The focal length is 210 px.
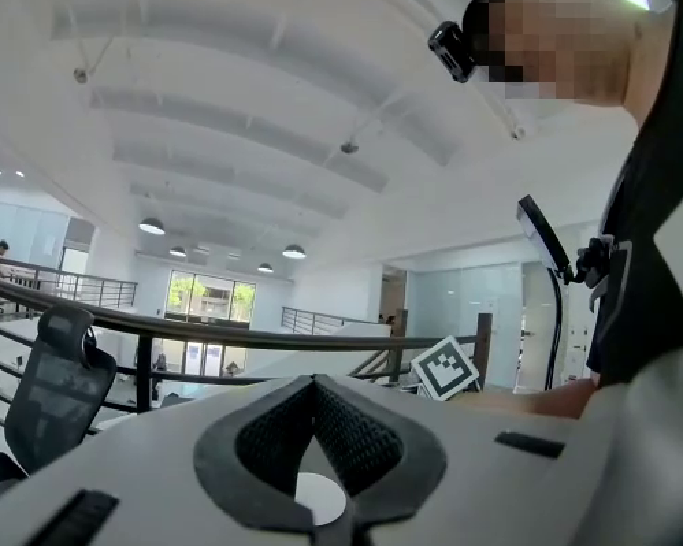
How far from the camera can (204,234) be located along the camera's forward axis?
234.07 inches

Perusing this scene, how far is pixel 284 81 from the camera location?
195.5 centimetres

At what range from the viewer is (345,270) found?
212.32 inches

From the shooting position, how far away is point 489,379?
3588mm

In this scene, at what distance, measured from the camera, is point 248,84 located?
2.00 m

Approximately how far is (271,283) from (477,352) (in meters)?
6.47

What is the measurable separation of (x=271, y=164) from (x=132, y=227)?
4.76 metres

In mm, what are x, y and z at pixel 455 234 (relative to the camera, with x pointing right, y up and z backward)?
(1696, 563, -2919)

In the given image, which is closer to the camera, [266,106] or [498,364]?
[266,106]

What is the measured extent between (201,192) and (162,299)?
3.92m

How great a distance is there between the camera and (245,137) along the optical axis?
9.153 ft

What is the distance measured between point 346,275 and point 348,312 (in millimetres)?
950

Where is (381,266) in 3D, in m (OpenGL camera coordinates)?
(0.942, 0.161, -4.912)

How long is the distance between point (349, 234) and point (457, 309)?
3115mm

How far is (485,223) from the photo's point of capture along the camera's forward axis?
8.414 feet

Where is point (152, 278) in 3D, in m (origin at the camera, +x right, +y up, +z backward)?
(-6.204, -0.186, -5.221)

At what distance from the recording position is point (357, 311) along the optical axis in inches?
188.92

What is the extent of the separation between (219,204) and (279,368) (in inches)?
186.06

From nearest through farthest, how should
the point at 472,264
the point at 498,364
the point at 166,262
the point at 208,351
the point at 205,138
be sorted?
the point at 205,138, the point at 498,364, the point at 472,264, the point at 166,262, the point at 208,351

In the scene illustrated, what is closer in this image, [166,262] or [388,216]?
[388,216]

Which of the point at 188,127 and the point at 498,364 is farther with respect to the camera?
the point at 498,364

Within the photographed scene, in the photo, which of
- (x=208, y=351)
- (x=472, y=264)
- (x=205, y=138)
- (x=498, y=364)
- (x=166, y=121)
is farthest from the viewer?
(x=208, y=351)

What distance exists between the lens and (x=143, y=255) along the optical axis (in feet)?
16.11
